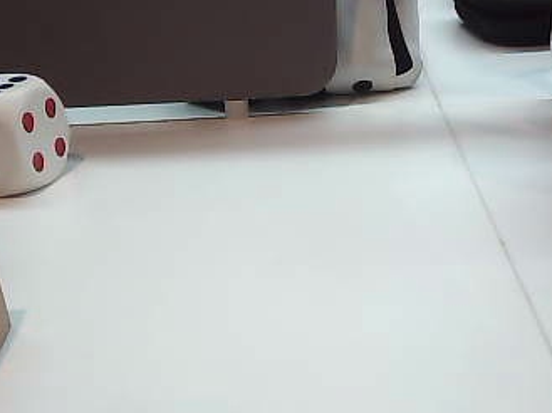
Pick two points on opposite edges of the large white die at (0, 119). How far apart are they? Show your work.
Physical size ~ 10.1 cm
Edges: (0, 74), (0, 195)
Apparent size = 195 - 74 = 121 px
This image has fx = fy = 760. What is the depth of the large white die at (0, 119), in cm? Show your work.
Depth = focal length * physical size / apparent size = 760 * 10.1 / 121 = 63.4 cm
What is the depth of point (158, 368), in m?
0.397
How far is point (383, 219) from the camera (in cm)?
53.5
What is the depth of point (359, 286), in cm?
45.5
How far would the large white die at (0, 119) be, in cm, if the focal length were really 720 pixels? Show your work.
Depth = focal length * physical size / apparent size = 720 * 10.1 / 121 = 60.1 cm
